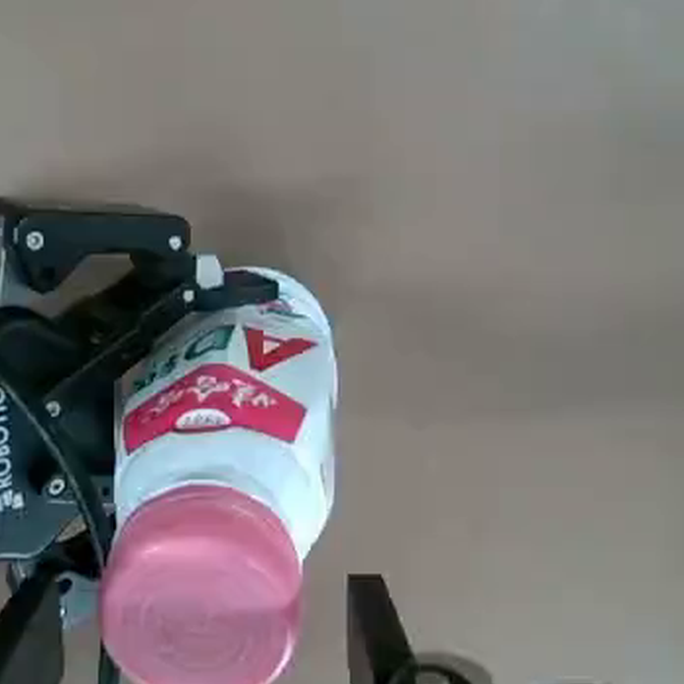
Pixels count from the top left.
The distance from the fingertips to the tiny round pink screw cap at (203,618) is 1.1 cm.
